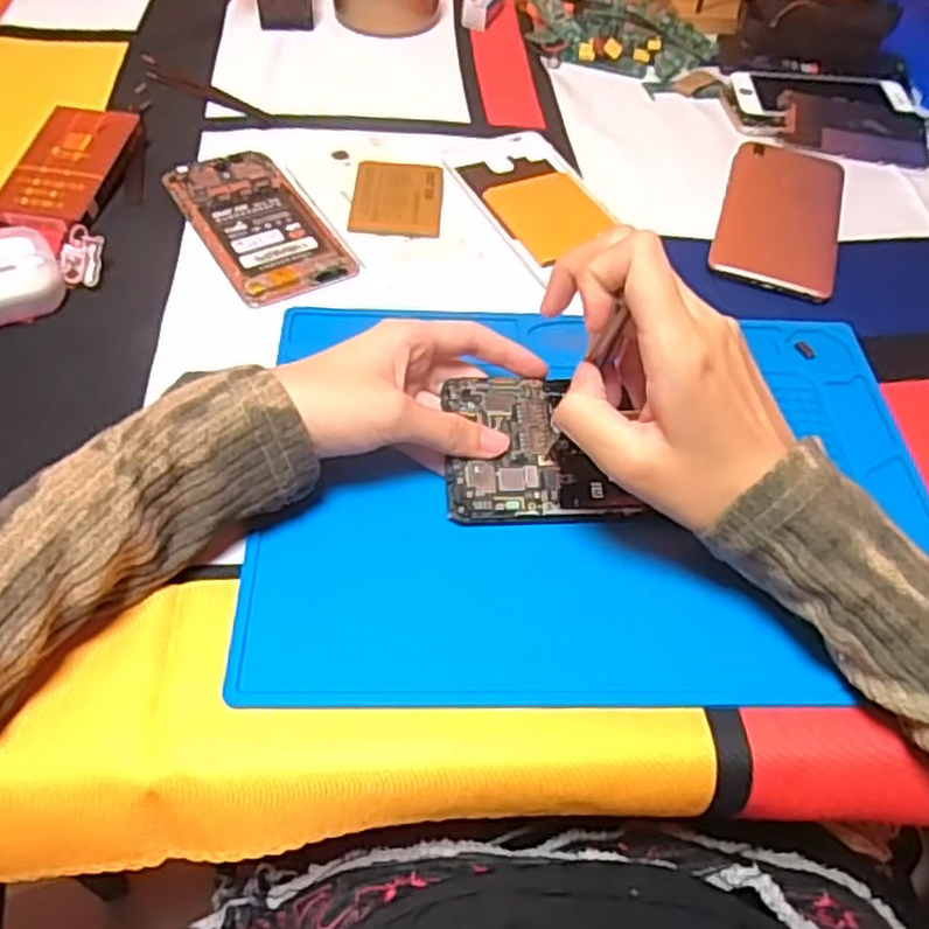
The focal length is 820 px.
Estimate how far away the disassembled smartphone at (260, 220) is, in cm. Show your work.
Edges: (162, 179), (358, 274)
Actual size across the line of sight ≈ 13.1 cm
Size in pixels = sqrt((358 - 162)^2 + (274 - 179)^2) = 218 px
Depth = focal length * actual size / size in pixels = 820 * 13.1 / 218 = 49.3 cm
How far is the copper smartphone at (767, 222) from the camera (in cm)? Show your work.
Edges: (802, 152), (767, 286)
Actual size across the line of sight ≈ 9.0 cm
Size in pixels = sqrt((802 - 767)^2 + (286 - 152)^2) = 138 px
Depth = focal length * actual size / size in pixels = 820 * 9.0 / 138 = 53.5 cm
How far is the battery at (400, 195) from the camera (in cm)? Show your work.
Edges: (351, 201), (442, 200)
Actual size across the line of sight ≈ 5.7 cm
Size in pixels = sqrt((442 - 351)^2 + (201 - 200)^2) = 91 px
Depth = focal length * actual size / size in pixels = 820 * 5.7 / 91 = 51.4 cm
